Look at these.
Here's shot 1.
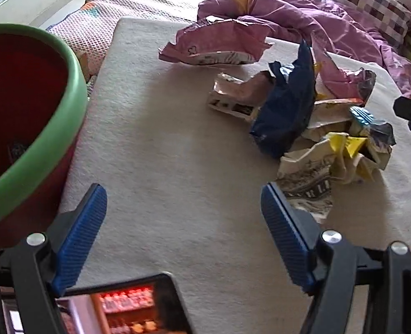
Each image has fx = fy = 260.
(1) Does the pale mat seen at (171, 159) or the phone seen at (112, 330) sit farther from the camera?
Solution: the pale mat
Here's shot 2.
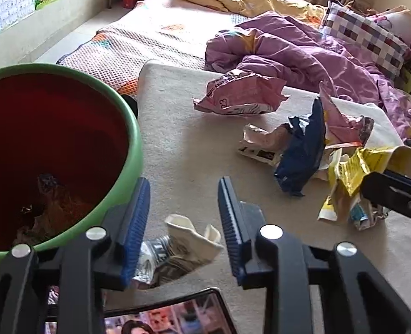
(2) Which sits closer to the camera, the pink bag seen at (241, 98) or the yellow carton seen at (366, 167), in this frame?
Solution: the yellow carton
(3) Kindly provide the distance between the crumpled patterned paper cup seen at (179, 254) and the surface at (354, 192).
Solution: approximately 4.6 inches
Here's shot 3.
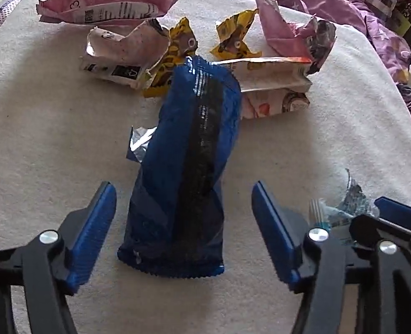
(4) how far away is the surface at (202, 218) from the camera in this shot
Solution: approximately 4.6 inches
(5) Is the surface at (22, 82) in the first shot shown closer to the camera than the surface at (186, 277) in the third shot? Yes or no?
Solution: no
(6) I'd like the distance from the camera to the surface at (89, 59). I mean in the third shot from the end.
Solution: approximately 29.3 inches
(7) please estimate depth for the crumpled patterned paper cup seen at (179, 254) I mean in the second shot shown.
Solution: approximately 5.5 inches
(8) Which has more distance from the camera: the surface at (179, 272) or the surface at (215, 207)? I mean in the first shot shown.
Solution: the surface at (215, 207)
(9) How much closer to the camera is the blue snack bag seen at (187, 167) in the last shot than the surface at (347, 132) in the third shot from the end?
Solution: 5.9 inches
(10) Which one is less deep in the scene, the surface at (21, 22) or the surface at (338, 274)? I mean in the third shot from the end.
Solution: the surface at (338, 274)
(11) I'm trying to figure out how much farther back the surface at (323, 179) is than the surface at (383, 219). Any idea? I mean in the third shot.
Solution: approximately 2.6 inches
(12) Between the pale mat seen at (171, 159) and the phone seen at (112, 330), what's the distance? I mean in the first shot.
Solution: approximately 5.9 inches
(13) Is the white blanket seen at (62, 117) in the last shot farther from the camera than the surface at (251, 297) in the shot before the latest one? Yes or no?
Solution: no
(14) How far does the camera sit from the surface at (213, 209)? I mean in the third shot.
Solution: approximately 4.6 inches
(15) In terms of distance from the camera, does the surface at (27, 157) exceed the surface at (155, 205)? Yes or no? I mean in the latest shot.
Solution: yes
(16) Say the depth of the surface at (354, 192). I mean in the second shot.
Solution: approximately 5.9 inches
